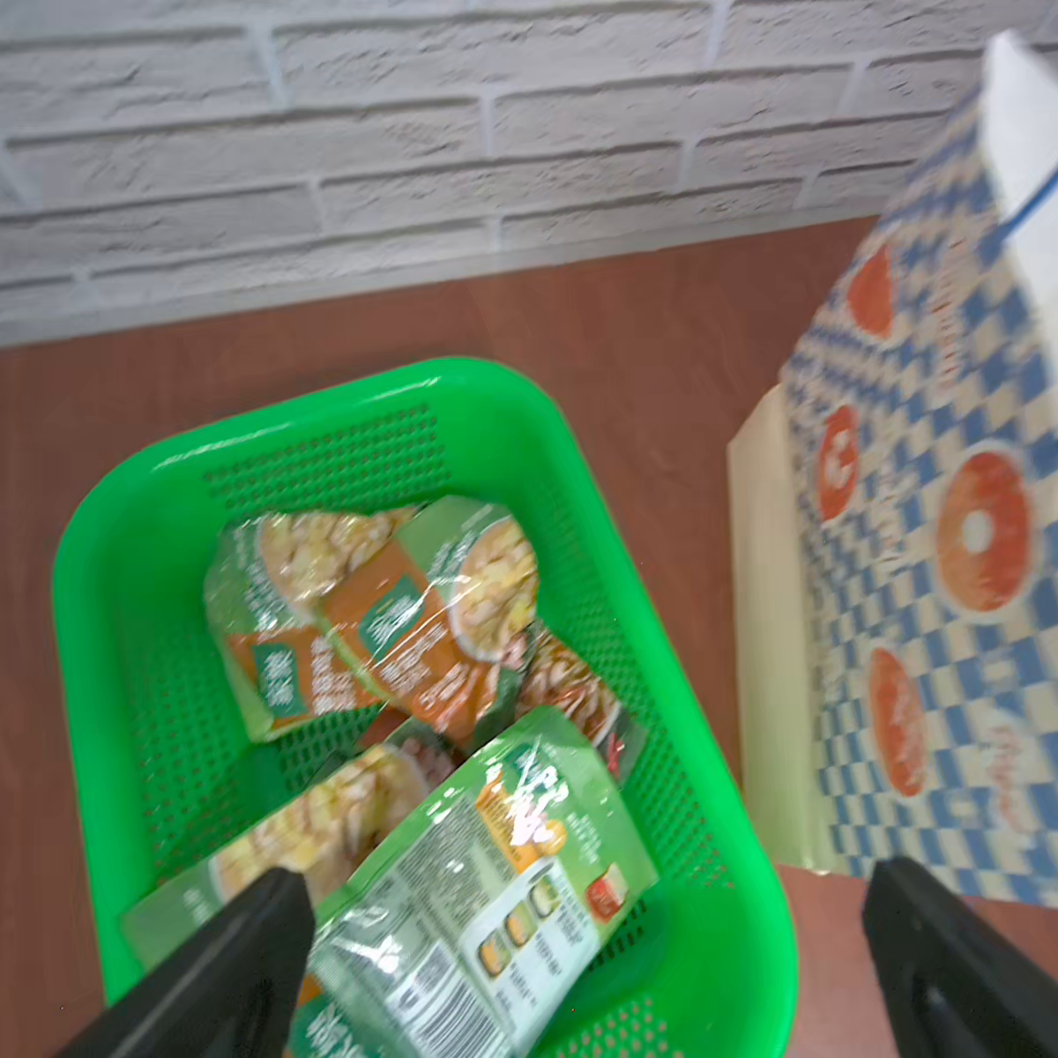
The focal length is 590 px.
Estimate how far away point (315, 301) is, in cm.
47.8
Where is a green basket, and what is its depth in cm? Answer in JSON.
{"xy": [439, 428], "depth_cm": 37.0}
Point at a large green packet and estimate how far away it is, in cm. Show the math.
Position in the image: (468, 923)
Endpoints: (384, 840), (554, 1011)
Size in the image = √((554 − 384)² + (1011 − 840)²) = 241 px
True size ≈ 11.9 cm
Distance = focal length × true size ÷ size in the image = 590 × 11.9 ÷ 241 = 29.1 cm
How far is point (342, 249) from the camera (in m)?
0.48
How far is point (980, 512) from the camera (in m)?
0.19
